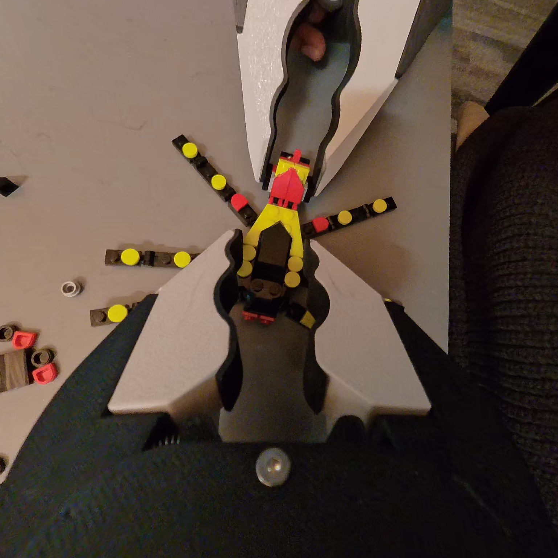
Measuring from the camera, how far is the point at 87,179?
156 mm

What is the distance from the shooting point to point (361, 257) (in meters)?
0.173

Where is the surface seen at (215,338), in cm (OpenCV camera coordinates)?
(-1.7, 1.6, 8.0)

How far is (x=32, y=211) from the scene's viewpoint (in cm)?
14.8

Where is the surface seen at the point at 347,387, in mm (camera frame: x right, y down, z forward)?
(16, 25, 68)

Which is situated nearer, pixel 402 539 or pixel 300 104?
pixel 402 539

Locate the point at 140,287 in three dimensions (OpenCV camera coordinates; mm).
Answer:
(-71, 4, 150)

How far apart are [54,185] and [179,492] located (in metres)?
0.169

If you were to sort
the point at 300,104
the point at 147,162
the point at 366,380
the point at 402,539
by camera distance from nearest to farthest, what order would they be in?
the point at 402,539 → the point at 366,380 → the point at 147,162 → the point at 300,104

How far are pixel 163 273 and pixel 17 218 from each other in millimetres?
77

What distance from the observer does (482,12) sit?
1300mm

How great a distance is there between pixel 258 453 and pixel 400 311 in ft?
0.192

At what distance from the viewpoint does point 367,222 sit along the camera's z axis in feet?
0.586

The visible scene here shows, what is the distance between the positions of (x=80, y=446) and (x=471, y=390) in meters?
0.084

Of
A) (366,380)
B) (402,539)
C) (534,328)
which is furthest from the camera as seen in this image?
(534,328)

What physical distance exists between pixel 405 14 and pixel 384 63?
18mm

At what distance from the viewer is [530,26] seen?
52.11 inches

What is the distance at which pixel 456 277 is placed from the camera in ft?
0.591

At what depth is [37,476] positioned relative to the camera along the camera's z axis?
5.4 cm

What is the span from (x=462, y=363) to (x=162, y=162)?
0.672 feet

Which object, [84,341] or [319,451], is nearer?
[319,451]

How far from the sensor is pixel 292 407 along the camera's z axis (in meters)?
0.150

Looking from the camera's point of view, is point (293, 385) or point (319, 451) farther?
point (293, 385)
